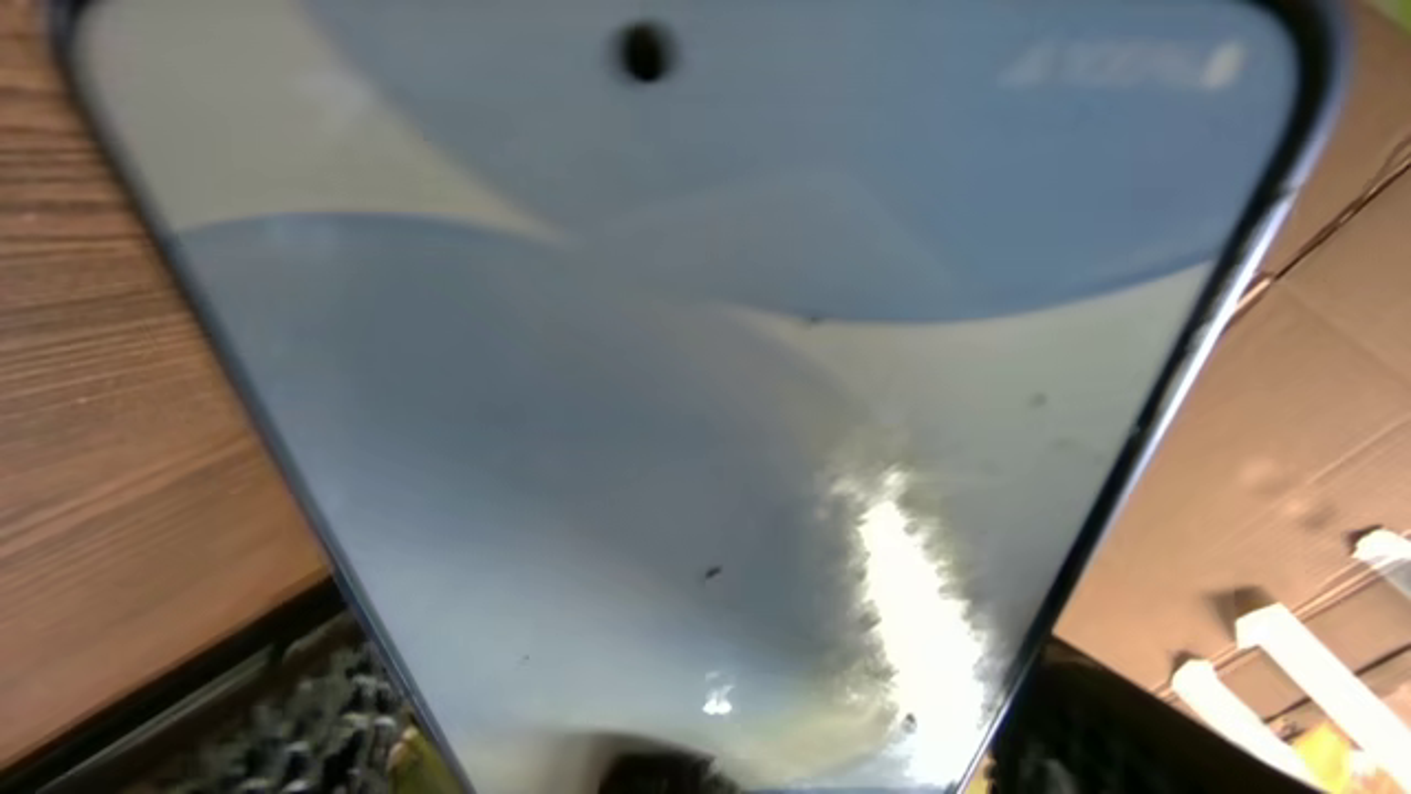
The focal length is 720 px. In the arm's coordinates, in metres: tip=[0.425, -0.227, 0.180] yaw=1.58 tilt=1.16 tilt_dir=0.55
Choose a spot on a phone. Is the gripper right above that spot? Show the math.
Phone: at (713, 294)
Spot straight below the gripper: (700, 651)
Offset right in the image ≈ 0.026 m
Offset up in the image ≈ 0.044 m
Image right, in the arm's axes = (cos(yaw), sin(yaw)) = (cos(1.58), sin(1.58)) = (-0.009, 1.000)
Image up, in the arm's axes = (-sin(yaw), cos(yaw)) = (-1.000, -0.009)
Move = offset right × image right + offset up × image up = 0.026 × (-0.009, 1.000) + 0.044 × (-1.000, -0.009) = (-0.044, 0.026) m
New position = tip + move = (0.425, -0.227) + (-0.044, 0.026) = (0.381, -0.201) m
Length of the move = √((-0.044)² + 0.026²) = 0.051 m
Lined up (within 0.02 m)? 0.051 ≥ 0.02, so no
